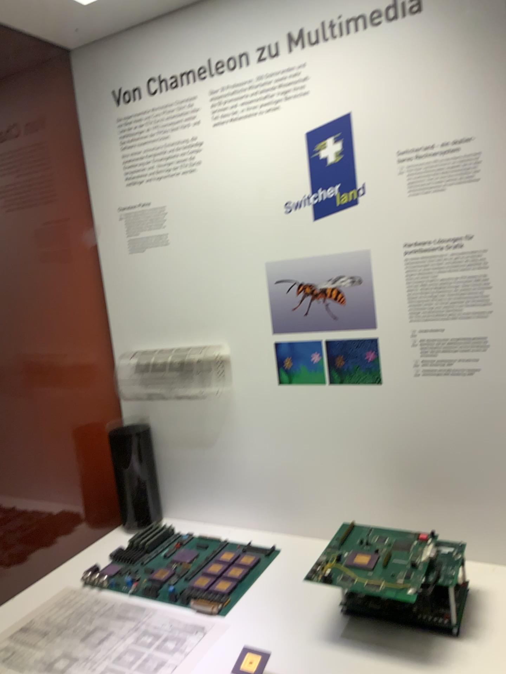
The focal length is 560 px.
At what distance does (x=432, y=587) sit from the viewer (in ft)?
2.67

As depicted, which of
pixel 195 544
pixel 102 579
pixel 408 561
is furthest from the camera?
pixel 195 544

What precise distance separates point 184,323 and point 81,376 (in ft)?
1.36

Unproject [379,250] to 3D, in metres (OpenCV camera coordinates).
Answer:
(0.14, -0.09, 0.62)

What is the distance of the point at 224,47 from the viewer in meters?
1.07

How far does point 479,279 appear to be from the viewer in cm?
53

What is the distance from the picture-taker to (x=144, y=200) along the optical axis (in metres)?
1.19

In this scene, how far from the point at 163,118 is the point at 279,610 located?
3.12ft

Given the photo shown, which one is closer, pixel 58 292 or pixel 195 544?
pixel 195 544

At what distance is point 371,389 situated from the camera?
2.48 feet

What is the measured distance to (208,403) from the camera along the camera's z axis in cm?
110

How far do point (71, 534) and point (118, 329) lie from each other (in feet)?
2.03

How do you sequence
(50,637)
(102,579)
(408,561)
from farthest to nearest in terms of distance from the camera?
1. (102,579)
2. (50,637)
3. (408,561)

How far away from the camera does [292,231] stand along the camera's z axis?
2.43 feet

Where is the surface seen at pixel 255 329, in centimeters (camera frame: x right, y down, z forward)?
(1, 0, 95)

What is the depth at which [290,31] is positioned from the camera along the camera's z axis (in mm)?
801

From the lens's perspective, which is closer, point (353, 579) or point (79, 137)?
point (353, 579)

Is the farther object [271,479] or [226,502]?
[226,502]

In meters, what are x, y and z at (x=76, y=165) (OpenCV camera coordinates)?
(-0.41, -0.39, 1.32)

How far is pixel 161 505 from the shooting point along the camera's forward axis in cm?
134

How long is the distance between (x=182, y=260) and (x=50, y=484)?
32.1 inches

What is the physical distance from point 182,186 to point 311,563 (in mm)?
741

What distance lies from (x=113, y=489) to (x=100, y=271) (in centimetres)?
56
